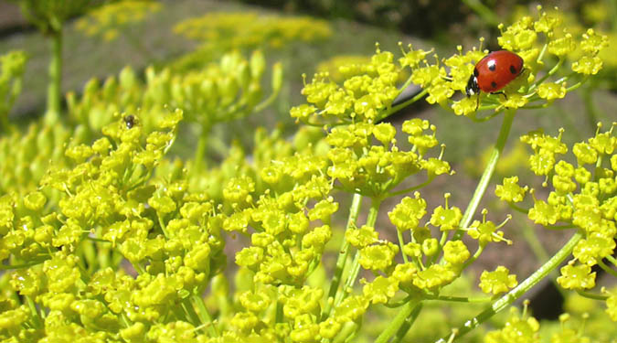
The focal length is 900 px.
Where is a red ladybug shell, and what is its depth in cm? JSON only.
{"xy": [494, 72], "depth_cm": 10.3}
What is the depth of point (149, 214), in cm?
10.8
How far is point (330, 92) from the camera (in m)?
0.113
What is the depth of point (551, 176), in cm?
10.1
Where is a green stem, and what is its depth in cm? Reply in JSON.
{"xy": [487, 172], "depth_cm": 10.7}
